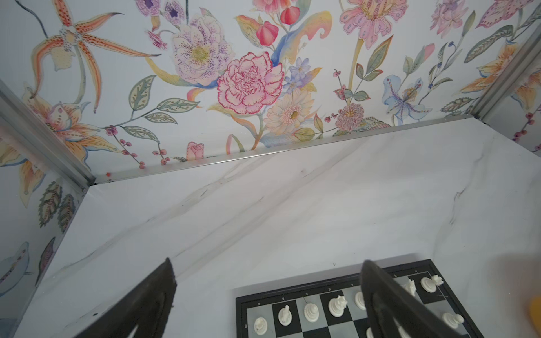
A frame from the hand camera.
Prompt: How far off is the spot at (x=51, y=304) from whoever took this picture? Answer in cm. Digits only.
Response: 29.7

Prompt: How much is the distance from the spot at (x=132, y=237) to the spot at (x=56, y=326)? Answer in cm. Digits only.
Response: 13.4

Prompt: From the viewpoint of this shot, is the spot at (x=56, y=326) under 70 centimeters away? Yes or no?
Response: yes

